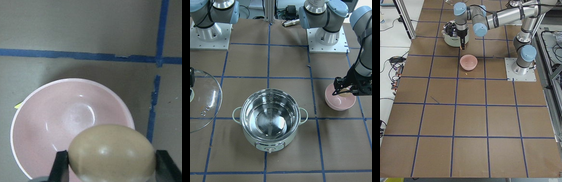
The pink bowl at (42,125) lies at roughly 32 centimetres from the camera.
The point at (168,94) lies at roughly 32 centimetres from the camera.
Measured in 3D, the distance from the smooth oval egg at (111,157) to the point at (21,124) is 17 centimetres.
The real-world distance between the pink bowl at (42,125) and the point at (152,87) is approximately 17 centimetres.
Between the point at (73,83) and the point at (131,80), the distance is 10 centimetres.
